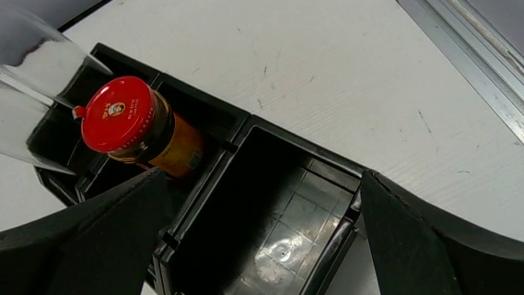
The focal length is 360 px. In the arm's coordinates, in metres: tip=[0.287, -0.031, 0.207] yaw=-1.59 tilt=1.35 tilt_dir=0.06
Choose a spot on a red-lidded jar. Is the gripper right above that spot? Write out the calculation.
Red-lidded jar: at (129, 124)
Where the gripper would land: (329, 232)
Gap right in the picture ≈ -0.133 m
Gap up in the picture ≈ 0.075 m
Picture right, in the arm's axes = (cos(yaw), sin(yaw)) = (cos(-1.59), sin(-1.59)) = (-0.019, -1.000)
Picture up, in the arm's axes = (-sin(yaw), cos(yaw)) = (1.000, -0.019)
Move = gap right × picture right + gap up × picture up = -0.133 × (-0.019, -1.000) + 0.075 × (1.000, -0.019) = (0.078, 0.132) m
Goal = tip + move = (0.287, -0.031) + (0.078, 0.132) = (0.365, 0.101) m
Length of the move = √(0.078² + 0.132²) = 0.153 m
Lined up (within 0.02 m)? 0.153 ≥ 0.02, so no
